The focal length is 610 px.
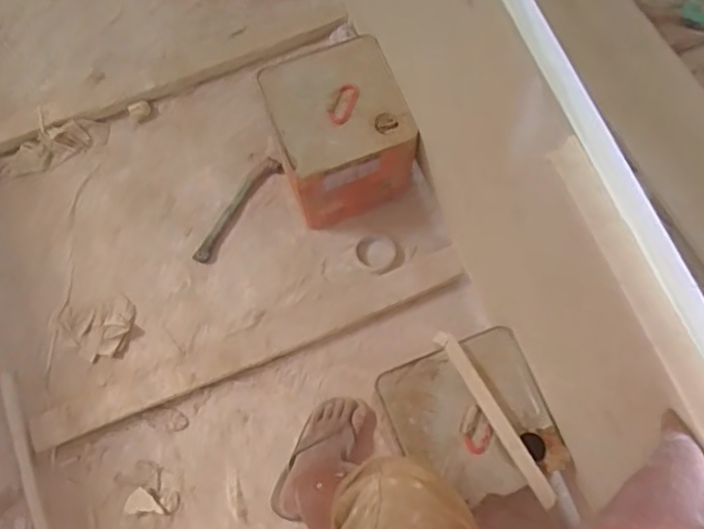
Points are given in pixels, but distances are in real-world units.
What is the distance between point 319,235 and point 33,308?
0.588 m

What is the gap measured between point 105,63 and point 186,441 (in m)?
0.840

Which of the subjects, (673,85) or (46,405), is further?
(673,85)

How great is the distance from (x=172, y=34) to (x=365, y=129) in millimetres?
658

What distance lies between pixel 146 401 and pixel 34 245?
411mm

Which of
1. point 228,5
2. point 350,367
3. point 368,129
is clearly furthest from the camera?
point 228,5

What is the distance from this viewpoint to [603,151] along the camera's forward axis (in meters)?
0.384

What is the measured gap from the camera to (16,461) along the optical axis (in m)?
1.125

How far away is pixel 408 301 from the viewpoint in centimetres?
120.7

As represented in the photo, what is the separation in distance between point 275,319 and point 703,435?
0.931 m

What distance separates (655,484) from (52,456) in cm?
111.0

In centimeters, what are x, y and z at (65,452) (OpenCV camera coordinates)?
(-52.9, 34.6, 113.6)

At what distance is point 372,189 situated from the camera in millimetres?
1194

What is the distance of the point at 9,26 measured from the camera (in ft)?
4.631

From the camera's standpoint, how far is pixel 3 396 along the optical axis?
1157 mm

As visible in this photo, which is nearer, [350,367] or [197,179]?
[350,367]

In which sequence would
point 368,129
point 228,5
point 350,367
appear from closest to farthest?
point 368,129
point 350,367
point 228,5

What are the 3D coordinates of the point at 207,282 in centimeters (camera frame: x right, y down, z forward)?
(-29.3, 3.6, 124.5)

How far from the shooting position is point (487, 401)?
0.914 metres

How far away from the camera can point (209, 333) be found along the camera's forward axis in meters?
1.210

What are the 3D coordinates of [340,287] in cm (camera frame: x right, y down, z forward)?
(-2.3, 4.6, 123.5)

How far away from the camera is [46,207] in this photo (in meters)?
1.278

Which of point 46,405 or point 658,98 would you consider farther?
point 658,98
